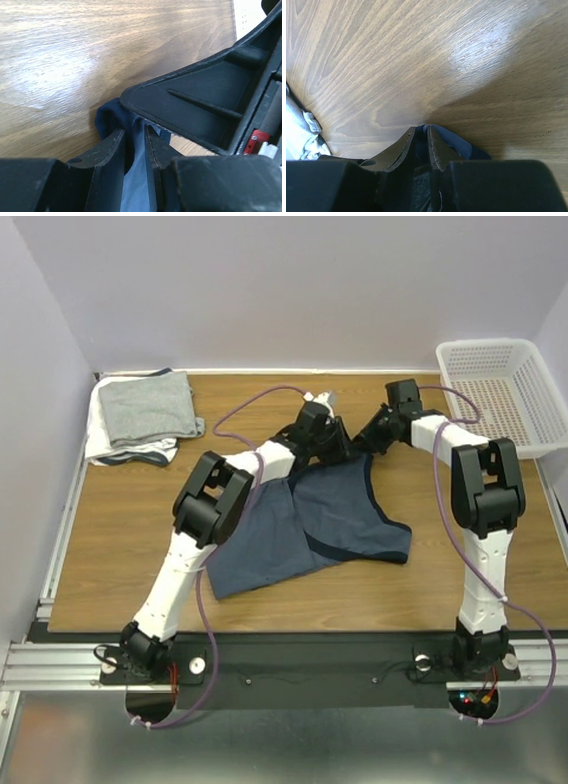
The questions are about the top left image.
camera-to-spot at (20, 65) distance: 10.0 cm
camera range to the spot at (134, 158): 14.5 cm
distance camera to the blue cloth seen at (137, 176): 16.4 cm
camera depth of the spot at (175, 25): 19.3 cm
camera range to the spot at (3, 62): 9.5 cm
